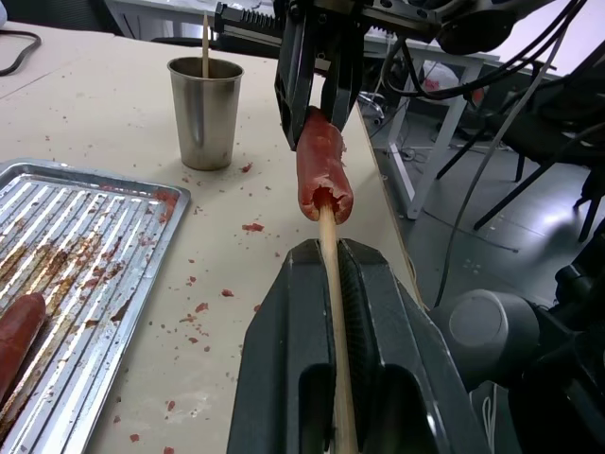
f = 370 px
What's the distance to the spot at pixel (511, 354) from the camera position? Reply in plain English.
Its depth is about 13.9 inches.

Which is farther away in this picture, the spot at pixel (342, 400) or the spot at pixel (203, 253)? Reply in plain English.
The spot at pixel (203, 253) sits farther back.

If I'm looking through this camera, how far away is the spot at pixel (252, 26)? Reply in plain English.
The spot at pixel (252, 26) sits about 8.9 inches away.

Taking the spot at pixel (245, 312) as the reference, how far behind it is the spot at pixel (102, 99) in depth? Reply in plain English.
8.2 inches more distance.

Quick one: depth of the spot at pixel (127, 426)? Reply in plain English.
Depth: 6.2 inches.

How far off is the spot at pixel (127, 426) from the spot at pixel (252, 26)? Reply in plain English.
Around 8.9 inches, point to point.

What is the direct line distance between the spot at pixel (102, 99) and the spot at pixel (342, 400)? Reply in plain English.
I'd say 18.3 inches.

